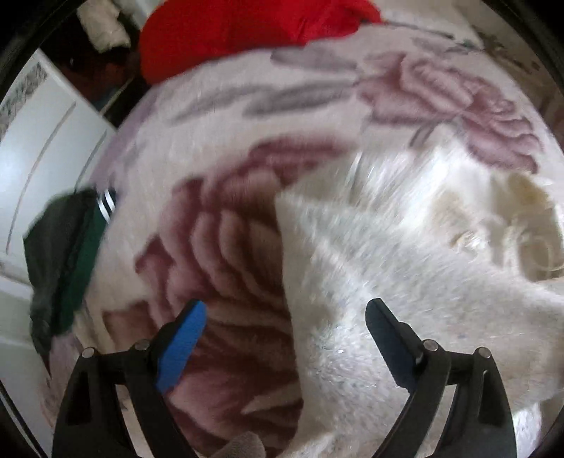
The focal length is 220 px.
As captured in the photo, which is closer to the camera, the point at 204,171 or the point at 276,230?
the point at 276,230

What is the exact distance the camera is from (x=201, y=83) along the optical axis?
1.453 feet

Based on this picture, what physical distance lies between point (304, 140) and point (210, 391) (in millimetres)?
345

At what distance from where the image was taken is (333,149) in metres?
0.272

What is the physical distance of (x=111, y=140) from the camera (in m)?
0.501

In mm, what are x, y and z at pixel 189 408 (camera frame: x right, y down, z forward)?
(-115, 204, 180)

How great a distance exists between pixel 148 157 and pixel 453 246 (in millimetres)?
538

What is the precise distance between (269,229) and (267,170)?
0.291 ft

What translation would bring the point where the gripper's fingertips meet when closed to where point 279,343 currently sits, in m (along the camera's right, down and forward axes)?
(-0.005, 0.070, 0.068)

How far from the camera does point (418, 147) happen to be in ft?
0.813

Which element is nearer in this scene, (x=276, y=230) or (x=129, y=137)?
(x=276, y=230)

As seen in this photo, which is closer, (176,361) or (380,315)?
(176,361)

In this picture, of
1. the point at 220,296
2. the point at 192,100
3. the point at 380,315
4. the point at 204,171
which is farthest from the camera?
the point at 192,100

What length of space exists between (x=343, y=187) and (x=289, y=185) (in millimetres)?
97

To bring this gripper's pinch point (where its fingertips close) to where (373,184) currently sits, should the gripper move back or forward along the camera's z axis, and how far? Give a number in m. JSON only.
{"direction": "forward", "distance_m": 0.043}

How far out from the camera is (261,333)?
8.08 inches

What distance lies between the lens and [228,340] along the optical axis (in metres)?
0.209

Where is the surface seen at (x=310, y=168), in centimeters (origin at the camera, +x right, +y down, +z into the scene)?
(3.4, -9.1, 26.7)

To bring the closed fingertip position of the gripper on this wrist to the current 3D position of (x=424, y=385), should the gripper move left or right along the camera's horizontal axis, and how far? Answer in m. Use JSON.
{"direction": "right", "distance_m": 0.045}

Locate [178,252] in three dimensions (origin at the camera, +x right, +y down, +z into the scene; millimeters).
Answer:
(-138, 17, 255)

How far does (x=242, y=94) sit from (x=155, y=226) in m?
0.311

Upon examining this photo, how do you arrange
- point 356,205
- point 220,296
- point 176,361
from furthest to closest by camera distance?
point 220,296
point 356,205
point 176,361

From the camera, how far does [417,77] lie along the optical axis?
0.302m

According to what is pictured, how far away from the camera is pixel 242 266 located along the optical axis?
0.234 metres

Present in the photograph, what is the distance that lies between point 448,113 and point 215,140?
16.73 inches

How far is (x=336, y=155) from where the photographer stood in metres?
0.268

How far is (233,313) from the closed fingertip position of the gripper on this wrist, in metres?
0.113
